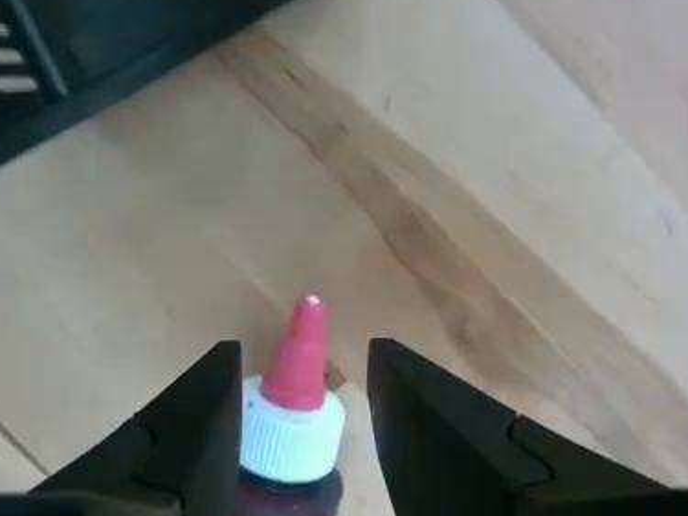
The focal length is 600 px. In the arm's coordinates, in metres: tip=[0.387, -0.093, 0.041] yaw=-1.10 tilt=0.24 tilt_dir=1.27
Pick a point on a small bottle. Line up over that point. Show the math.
Small bottle: at (294, 414)
Spot straight below the gripper: (335, 308)
Gap right in the picture ≈ -0.008 m
Gap up in the picture ≈ -0.021 m
Picture right, in the arm's axes = (cos(yaw), sin(yaw)) = (cos(-1.10), sin(-1.10)) = (0.454, -0.891)
Picture up, in the arm's axes = (-sin(yaw), cos(yaw)) = (0.891, 0.454)
Move = gap right × picture right + gap up × picture up = -0.008 × (0.454, -0.891) + (-0.021) × (0.891, 0.454) = (-0.022, -0.002) m
Goal = tip + move = (0.387, -0.093) + (-0.022, -0.002) = (0.365, -0.095) m
Distance to move = √((-0.022)² + (-0.002)²) = 0.022 m
Lined up to begin with (within 0.02 m)? 0.022 ≥ 0.02, so no
